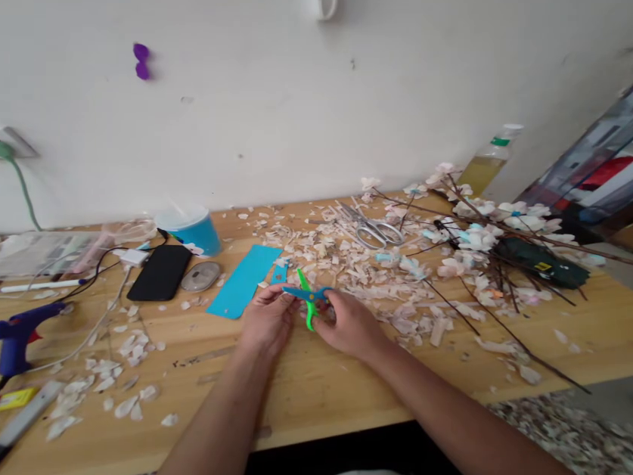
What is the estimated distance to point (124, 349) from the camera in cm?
37.8

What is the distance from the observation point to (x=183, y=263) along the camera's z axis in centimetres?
48.8

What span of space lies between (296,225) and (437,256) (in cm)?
32.6

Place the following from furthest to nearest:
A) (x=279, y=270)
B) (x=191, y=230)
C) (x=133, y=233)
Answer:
(x=133, y=233) > (x=279, y=270) > (x=191, y=230)

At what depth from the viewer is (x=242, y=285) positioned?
1.532ft

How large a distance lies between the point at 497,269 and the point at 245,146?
0.61 metres

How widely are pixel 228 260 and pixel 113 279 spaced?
0.23 meters

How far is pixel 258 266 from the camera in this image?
19.84 inches

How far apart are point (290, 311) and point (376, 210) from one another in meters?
0.42

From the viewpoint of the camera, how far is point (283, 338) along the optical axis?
36.6 centimetres

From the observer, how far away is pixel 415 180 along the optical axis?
2.227ft

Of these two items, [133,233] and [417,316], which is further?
[133,233]

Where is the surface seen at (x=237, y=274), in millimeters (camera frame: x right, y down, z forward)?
(-164, 99, 491)

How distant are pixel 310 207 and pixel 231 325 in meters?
0.41

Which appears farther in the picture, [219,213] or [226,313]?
[219,213]

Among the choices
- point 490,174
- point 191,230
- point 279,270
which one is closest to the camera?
point 191,230

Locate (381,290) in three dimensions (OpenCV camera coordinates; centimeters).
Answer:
(11.7, 12.7, 45.7)

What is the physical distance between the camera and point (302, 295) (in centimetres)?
36.6

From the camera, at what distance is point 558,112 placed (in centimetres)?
62.6

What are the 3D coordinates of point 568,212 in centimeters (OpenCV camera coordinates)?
(165.5, -23.0, 170.2)

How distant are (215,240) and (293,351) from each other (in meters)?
0.31

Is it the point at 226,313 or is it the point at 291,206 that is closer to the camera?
the point at 226,313

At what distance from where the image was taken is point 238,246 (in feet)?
1.81
